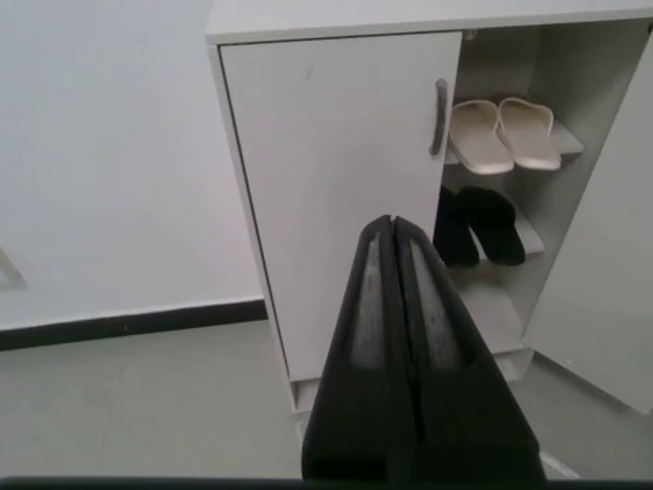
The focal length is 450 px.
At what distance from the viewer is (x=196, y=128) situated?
0.744 meters

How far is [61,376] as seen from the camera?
995 mm

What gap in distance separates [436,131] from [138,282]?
733 millimetres

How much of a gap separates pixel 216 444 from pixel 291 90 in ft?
2.337

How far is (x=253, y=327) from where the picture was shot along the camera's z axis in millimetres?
1058

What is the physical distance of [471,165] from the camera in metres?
0.563

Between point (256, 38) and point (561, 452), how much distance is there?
88.5 centimetres

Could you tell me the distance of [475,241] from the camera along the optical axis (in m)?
0.762

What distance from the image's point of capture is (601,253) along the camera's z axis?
24.43 inches

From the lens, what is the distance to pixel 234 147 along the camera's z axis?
465 mm

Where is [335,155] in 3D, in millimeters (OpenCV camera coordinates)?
(11, -98, 496)

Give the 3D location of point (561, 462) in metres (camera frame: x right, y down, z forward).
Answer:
(0.447, 0.414, 0.810)

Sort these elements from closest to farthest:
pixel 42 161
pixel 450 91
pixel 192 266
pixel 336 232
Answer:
pixel 450 91 → pixel 336 232 → pixel 42 161 → pixel 192 266

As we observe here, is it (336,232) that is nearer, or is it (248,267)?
(336,232)

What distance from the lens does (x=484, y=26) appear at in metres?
0.412

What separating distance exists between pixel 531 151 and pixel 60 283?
0.915 metres

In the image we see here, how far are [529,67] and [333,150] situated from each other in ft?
1.452

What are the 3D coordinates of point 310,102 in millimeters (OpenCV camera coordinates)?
(-15, -142, 450)

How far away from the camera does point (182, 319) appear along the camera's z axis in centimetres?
104.0

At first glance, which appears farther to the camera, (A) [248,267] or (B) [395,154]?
(A) [248,267]

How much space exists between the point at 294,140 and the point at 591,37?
1.380 ft

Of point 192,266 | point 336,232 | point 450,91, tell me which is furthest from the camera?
point 192,266

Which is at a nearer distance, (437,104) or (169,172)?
(437,104)
